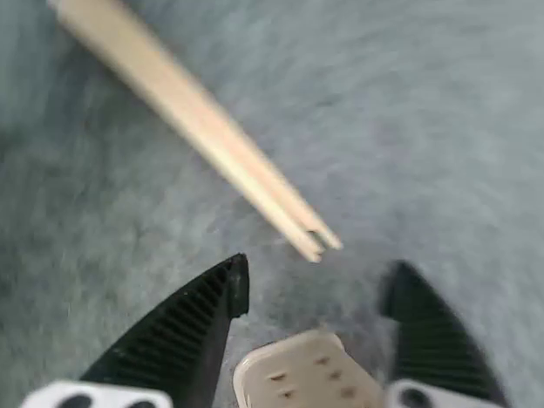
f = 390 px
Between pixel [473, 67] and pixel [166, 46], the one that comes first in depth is pixel [166, 46].
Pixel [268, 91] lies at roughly 24.1 centimeters from the camera.
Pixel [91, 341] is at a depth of 21.9 centimeters.
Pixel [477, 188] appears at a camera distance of 28.5 centimeters.
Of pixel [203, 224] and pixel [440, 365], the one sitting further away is pixel [203, 224].
